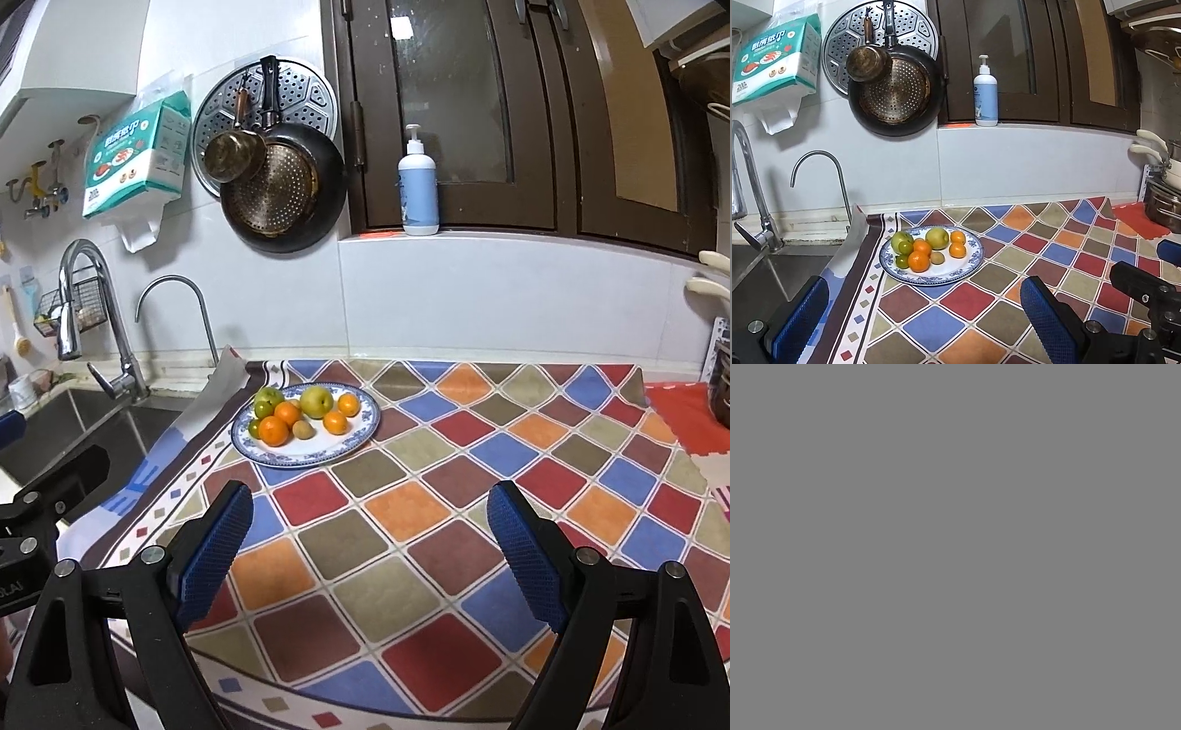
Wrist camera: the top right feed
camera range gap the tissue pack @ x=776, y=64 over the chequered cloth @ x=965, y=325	65 millimetres
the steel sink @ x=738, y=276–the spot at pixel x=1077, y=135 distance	1003 millimetres
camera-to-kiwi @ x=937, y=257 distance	434 millimetres
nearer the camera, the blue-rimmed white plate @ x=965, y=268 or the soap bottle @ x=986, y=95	the blue-rimmed white plate
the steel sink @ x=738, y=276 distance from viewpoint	363 millimetres
